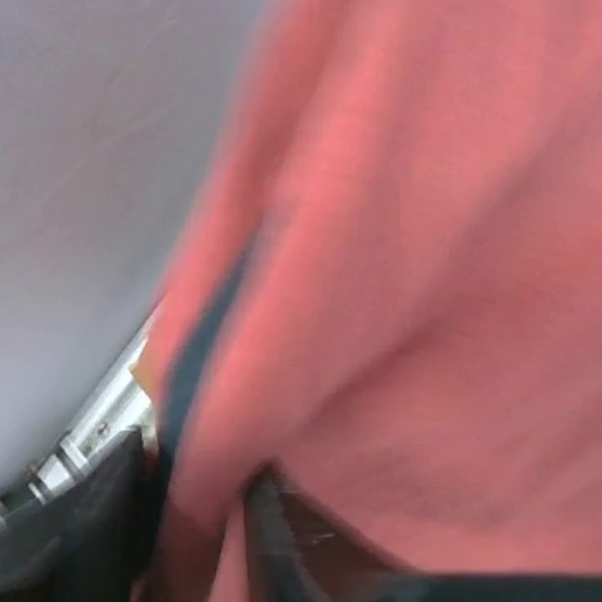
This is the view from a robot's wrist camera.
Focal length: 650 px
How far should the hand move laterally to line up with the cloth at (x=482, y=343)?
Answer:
8 centimeters right.
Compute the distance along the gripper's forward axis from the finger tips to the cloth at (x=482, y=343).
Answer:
5 centimeters.
